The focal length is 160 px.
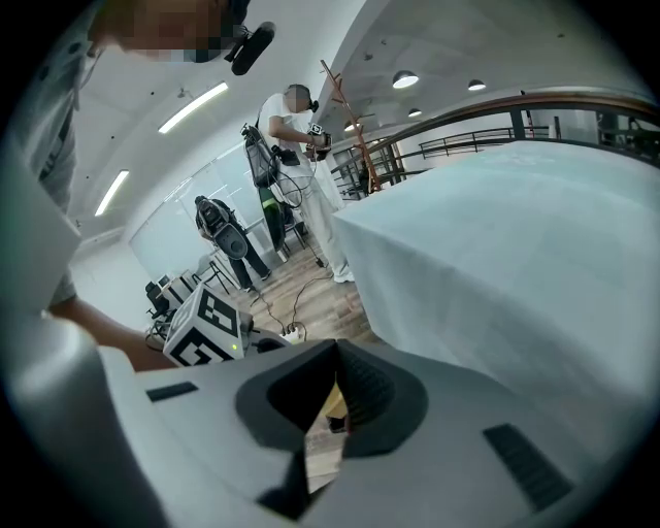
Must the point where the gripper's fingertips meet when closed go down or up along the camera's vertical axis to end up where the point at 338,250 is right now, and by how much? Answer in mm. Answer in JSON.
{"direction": "up", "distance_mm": 153}

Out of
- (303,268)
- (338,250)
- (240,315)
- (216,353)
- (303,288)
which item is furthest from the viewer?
(303,268)

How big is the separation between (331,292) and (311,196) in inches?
31.23

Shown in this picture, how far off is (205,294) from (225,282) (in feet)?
11.639

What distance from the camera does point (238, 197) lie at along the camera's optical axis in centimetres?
288.0

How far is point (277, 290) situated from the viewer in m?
1.789

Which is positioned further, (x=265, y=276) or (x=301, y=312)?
(x=265, y=276)

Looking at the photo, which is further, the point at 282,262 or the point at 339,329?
the point at 282,262

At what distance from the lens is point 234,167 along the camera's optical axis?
2624 mm

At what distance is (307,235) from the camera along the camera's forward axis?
3007mm

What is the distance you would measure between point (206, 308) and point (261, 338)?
0.330ft

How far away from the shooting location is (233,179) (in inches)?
106.76

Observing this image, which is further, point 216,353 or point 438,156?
point 438,156

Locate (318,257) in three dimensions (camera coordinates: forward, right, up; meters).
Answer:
(1.998, -0.226, 0.073)

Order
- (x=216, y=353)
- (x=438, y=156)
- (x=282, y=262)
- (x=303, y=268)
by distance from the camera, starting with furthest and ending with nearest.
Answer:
(x=438, y=156), (x=282, y=262), (x=303, y=268), (x=216, y=353)

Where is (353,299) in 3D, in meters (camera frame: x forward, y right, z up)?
(1.145, 0.131, -0.275)

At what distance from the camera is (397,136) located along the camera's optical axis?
1185mm

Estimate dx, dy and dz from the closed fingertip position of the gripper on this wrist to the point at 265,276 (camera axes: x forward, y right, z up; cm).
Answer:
(211.8, -104.9, -15.7)

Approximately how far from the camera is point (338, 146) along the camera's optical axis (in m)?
5.126

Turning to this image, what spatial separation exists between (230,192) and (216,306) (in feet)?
12.228

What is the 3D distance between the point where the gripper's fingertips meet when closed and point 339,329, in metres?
0.956

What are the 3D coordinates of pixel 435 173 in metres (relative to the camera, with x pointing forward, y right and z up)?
(0.246, 0.192, 0.172)

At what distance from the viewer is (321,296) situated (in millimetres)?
1355

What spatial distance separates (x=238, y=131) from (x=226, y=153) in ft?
1.702

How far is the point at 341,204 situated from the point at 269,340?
3.581m

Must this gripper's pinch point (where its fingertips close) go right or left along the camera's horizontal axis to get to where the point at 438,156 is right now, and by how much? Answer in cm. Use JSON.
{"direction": "right", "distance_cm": 467.2}

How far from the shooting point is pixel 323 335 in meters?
1.000
